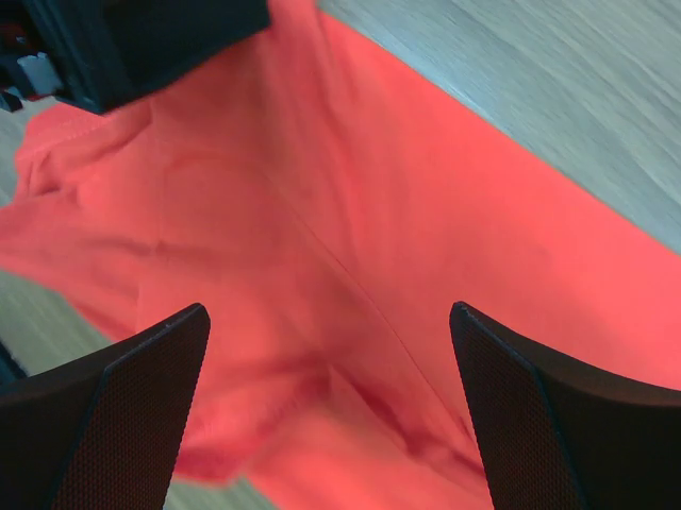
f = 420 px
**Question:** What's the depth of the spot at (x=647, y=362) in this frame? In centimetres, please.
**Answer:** 17.3cm

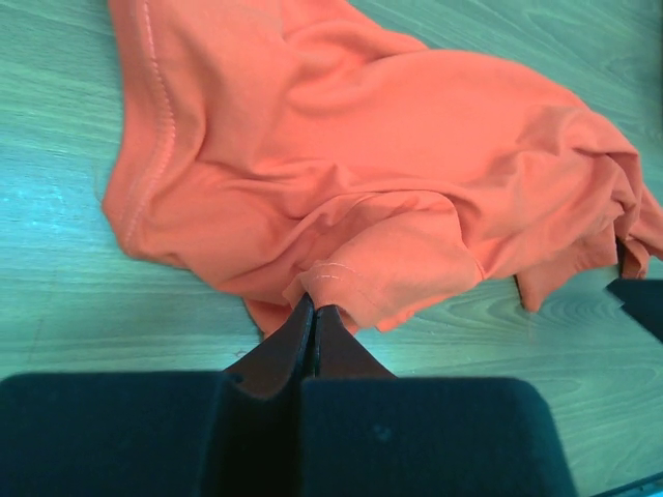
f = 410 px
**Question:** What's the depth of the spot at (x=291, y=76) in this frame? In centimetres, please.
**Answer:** 23.3cm

